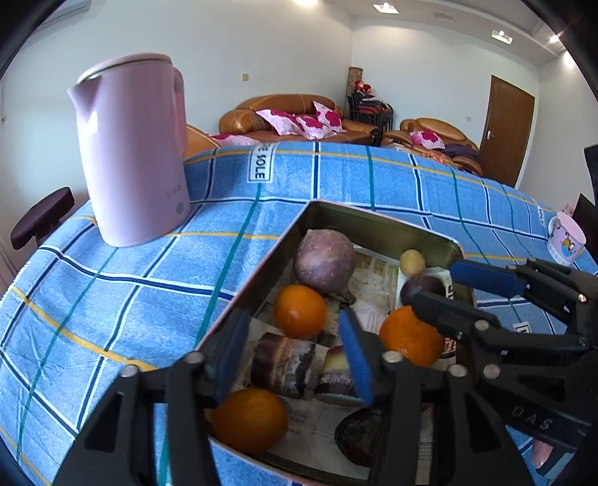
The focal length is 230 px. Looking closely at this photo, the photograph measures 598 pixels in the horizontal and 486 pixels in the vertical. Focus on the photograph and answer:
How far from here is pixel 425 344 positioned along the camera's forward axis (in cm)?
11.0

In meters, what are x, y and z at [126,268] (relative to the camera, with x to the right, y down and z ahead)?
(-0.172, 0.013, 0.193)

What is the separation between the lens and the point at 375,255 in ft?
0.71

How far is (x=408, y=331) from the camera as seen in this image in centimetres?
11.7

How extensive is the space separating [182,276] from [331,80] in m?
4.09

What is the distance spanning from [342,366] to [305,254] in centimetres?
7.8

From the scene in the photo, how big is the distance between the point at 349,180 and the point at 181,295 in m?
0.25

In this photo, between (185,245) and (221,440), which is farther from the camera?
(185,245)

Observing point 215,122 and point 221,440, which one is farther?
point 215,122

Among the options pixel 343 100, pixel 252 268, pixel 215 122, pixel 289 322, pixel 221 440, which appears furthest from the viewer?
pixel 343 100

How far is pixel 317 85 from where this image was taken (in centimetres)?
277.8

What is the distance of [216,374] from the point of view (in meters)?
0.07

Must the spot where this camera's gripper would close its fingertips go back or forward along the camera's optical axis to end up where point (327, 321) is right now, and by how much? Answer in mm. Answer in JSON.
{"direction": "forward", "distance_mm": 32}

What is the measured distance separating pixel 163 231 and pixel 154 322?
0.13 meters

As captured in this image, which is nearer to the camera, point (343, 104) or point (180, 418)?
point (180, 418)

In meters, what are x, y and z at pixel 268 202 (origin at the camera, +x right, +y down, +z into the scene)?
(-0.031, -0.071, 0.293)

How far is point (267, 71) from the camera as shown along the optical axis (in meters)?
2.09

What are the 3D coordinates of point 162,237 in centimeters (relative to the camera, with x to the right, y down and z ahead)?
(-15.2, -2.2, 23.7)

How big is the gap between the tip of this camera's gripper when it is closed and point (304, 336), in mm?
19

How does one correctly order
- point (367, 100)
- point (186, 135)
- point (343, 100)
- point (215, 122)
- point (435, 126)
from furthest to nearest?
point (343, 100) → point (367, 100) → point (435, 126) → point (215, 122) → point (186, 135)

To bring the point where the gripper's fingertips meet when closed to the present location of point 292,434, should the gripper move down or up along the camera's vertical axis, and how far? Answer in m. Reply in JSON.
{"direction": "down", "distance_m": 0.066}

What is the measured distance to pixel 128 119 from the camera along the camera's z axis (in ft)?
0.49

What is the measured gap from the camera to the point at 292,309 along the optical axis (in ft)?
0.45

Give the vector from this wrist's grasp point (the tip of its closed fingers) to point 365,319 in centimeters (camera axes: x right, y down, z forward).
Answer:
(5.6, 1.4, 3.3)

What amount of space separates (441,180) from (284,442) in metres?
0.39

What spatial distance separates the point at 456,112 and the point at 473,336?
4.31 m

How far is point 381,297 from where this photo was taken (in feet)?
0.59
